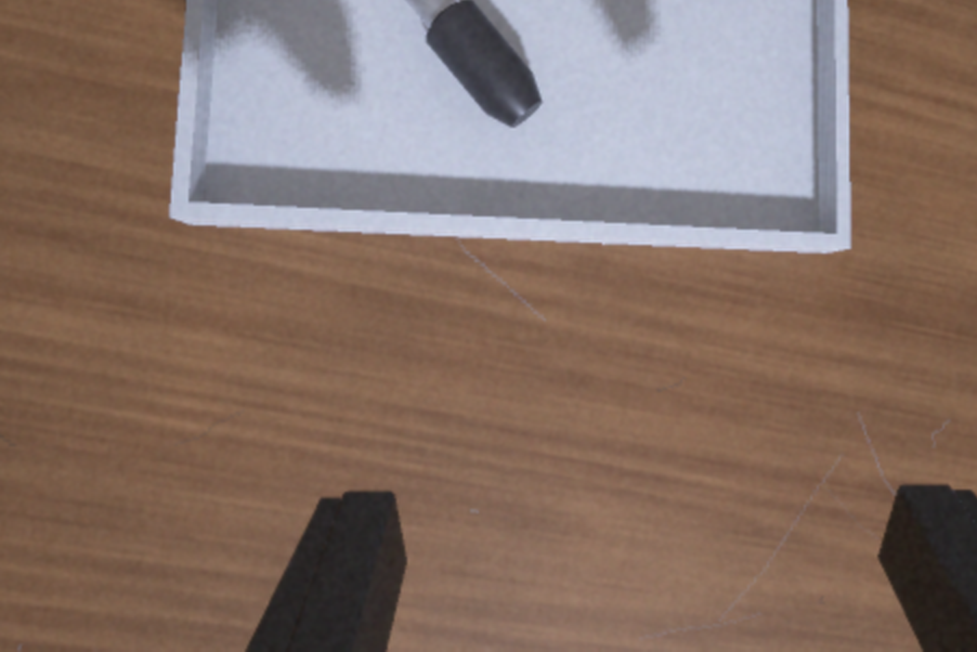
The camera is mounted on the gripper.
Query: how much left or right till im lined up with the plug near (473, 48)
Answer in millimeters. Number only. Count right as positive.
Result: -32
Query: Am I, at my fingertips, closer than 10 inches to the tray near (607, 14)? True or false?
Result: True
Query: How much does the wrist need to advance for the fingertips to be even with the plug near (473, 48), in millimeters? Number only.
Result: 103
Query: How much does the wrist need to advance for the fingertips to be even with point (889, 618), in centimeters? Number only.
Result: 5.3
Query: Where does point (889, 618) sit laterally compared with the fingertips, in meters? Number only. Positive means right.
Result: 0.079
